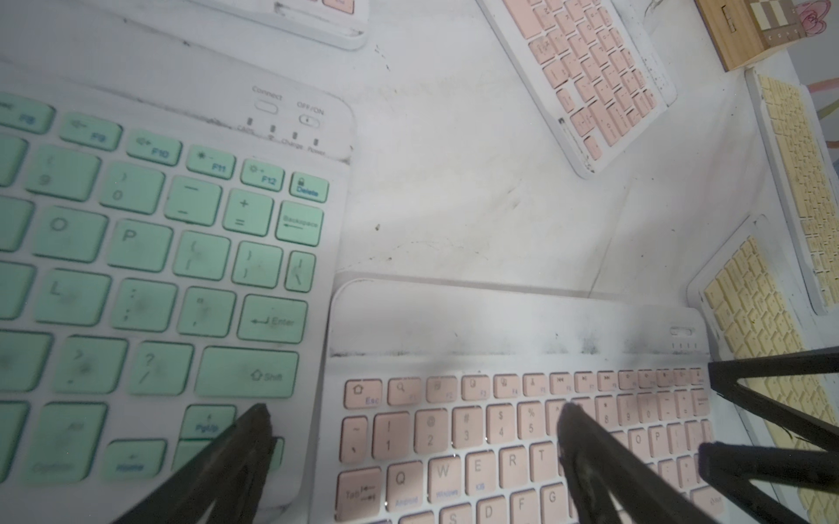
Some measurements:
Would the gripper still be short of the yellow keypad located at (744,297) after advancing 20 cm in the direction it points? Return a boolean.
false

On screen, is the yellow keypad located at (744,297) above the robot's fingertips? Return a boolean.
True.

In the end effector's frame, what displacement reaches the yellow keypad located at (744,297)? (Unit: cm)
In the end effector's own frame, reaching the yellow keypad located at (744,297) takes a move of 25.9 cm to the right, 4.4 cm down and 13.0 cm forward.

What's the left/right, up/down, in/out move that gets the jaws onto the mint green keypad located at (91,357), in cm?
Move the gripper 9.3 cm to the left, 2.6 cm up and 0.1 cm forward.

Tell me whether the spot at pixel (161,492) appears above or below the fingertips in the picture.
In the picture, the spot at pixel (161,492) is below the fingertips.

